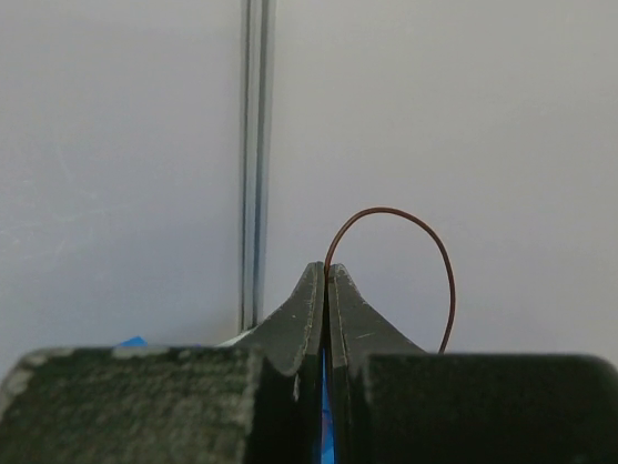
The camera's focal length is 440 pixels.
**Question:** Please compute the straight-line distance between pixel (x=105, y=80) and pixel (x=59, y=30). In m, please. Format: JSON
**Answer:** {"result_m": 0.059}

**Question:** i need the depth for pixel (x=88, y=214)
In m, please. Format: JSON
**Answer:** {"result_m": 0.506}

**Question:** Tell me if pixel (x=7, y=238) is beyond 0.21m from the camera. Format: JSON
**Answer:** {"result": true}

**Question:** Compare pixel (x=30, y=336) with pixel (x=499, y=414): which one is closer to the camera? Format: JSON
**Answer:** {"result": "pixel (x=499, y=414)"}

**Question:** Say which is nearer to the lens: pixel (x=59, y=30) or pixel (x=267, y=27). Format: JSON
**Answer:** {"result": "pixel (x=59, y=30)"}

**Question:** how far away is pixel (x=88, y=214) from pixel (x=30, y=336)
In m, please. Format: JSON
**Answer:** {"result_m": 0.159}

